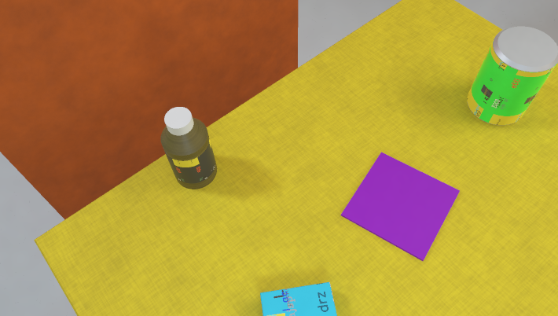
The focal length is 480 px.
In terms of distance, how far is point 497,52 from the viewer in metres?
0.563

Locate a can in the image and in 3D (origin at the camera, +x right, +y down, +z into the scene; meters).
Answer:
(512,75), at (0.270, -0.096, 0.560)

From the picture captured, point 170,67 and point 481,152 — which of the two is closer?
point 481,152

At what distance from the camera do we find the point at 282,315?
489mm

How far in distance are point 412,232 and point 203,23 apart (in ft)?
2.136

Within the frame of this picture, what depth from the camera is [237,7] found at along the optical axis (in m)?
1.030

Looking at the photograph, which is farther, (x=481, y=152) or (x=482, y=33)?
(x=482, y=33)

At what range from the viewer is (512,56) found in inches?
21.87

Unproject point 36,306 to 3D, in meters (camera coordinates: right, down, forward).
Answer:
(-0.637, 0.389, 1.237)

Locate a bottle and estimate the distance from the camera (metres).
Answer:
(188, 148), 0.531 metres

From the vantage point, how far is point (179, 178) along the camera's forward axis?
586mm

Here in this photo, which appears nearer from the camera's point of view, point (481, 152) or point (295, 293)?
point (295, 293)

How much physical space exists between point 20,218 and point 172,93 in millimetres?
678

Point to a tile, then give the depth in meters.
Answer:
[401,205], 0.576 meters

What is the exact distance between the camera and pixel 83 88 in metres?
0.898

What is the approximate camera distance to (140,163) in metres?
1.161

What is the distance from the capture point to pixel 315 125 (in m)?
0.648

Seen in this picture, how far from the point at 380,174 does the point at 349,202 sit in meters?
0.057

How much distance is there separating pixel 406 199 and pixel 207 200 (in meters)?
0.243

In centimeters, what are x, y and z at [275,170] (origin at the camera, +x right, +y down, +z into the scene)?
(-0.5, 1.6, 61.1)
